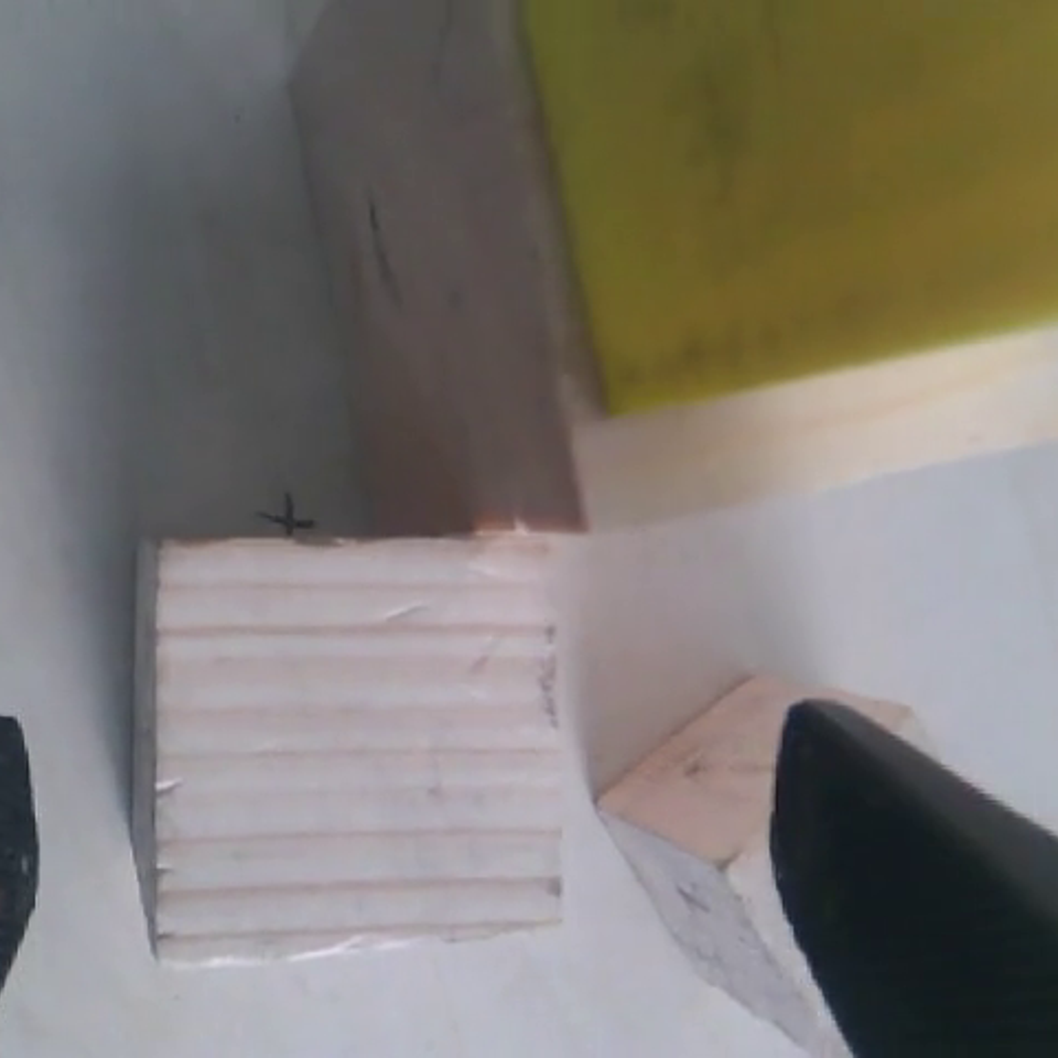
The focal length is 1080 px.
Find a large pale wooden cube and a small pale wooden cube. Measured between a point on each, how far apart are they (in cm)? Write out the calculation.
Large pale wooden cube: pixel (347, 750), depth ≈ 13.0 cm
Small pale wooden cube: pixel (686, 816), depth ≈ 11.1 cm
Offset in the image plane ≈ 3.5 cm
Depth offset = 13.0 - 11.1 = 1.9 cm
Distance = sqrt(offset in the image plane^2 + depth offset^2) = sqrt(3.5^2 + 1.9^2) = 4.0 cm
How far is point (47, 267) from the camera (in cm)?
17.4
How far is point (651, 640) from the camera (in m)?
0.198
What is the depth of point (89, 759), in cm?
10.3
